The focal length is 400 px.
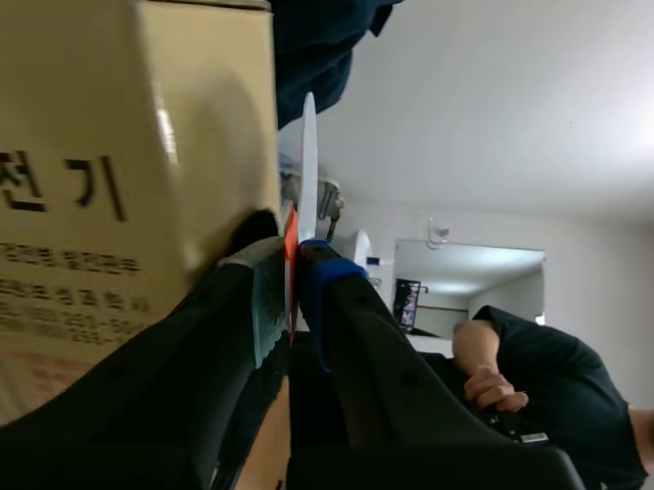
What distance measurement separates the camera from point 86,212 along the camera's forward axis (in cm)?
12.2

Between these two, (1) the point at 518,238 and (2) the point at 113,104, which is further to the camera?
(1) the point at 518,238

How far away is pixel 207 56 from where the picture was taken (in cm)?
13.0

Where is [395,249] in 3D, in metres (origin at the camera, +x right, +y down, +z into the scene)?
(0.415, 0.047, 2.668)

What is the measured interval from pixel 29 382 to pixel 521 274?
9.762ft

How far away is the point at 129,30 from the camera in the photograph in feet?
0.315

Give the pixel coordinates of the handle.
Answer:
(289, 265)

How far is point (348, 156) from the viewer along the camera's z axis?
6.651ft

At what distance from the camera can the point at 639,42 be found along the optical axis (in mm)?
1107

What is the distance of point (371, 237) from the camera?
2672 mm

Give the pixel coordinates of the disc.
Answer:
(307,152)

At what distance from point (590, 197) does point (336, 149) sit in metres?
1.373

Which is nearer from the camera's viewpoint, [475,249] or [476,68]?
[476,68]

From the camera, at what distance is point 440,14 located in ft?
3.648

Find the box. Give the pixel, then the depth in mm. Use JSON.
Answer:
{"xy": [133, 152], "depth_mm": 109}

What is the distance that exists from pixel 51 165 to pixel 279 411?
0.604m

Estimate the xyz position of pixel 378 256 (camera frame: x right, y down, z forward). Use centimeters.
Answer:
(29.8, 9.4, 265.3)

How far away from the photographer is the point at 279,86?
1.726 feet

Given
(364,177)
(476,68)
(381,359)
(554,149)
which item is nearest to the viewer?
(381,359)

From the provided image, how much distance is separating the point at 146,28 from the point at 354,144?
6.064 ft
